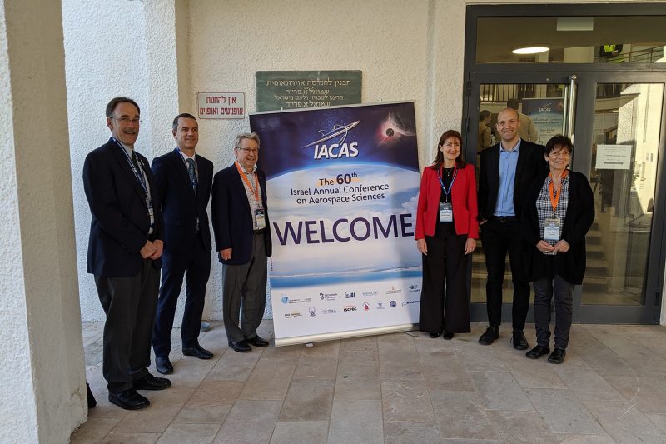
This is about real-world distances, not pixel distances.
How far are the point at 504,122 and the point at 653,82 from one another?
165cm

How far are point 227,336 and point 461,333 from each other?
2018 millimetres

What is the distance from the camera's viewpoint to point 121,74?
4.12 m

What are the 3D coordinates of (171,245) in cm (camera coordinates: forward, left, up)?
(328, 118, -17)

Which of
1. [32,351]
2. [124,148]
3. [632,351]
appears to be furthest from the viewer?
[632,351]

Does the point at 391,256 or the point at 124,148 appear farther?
the point at 391,256

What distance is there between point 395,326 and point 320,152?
1.64 meters

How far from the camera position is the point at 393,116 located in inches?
155

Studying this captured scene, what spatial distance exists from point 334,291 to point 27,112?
2.49 meters

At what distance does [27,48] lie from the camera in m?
2.07

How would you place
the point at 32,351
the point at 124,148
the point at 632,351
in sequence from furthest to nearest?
the point at 632,351
the point at 124,148
the point at 32,351

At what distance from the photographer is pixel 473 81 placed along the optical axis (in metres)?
4.04

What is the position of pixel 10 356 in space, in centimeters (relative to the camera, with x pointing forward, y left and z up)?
(206, 149, -62)

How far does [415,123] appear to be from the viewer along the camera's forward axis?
4.00m

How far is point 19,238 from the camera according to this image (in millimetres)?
2025

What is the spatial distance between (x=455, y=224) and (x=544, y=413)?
154 centimetres

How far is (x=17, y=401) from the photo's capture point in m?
2.09

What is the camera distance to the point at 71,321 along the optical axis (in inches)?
100

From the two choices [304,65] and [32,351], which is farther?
[304,65]

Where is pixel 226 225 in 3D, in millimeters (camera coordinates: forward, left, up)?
(3475, 823, -26)

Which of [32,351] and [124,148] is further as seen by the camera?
[124,148]

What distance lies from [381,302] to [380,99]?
6.09 ft

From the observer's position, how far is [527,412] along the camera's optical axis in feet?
8.70
